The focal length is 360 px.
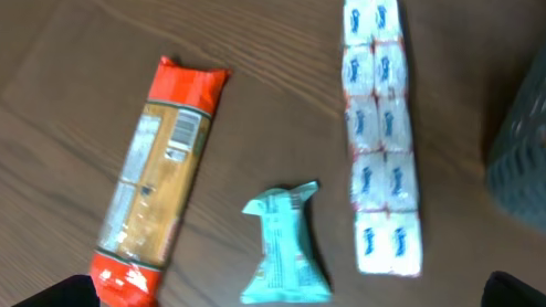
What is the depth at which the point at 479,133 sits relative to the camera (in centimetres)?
37.9

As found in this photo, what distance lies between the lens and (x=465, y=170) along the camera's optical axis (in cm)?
37.1

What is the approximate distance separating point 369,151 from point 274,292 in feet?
0.534

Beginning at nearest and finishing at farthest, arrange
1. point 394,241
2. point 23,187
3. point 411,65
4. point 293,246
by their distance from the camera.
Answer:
point 394,241
point 293,246
point 411,65
point 23,187

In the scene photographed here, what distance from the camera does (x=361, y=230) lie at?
1.005ft

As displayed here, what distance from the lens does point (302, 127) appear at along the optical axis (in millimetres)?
415

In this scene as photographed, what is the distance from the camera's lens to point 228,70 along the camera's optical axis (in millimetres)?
451

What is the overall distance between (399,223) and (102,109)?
39.2 centimetres

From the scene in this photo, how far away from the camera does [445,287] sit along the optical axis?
347mm

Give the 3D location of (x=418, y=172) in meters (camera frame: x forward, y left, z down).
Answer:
(0.380, -0.153, 0.021)

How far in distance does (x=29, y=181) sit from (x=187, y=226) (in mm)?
237

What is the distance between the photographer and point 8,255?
44.6 cm

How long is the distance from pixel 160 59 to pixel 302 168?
0.240 m

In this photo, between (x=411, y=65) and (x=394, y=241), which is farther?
(x=411, y=65)

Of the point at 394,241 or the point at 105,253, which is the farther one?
the point at 105,253

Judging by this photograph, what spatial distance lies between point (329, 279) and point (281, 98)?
0.692ft

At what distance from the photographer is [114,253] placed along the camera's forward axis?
0.378 m

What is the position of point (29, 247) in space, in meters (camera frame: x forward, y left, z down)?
(0.443, 0.311, 0.120)

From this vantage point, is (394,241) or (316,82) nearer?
(394,241)

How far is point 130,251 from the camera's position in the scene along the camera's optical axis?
378 mm

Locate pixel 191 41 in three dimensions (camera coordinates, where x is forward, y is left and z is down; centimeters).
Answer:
(47.2, 10.6, -14.6)

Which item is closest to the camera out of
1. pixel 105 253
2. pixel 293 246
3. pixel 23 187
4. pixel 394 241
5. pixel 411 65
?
pixel 394 241

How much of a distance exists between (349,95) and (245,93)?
0.469 feet
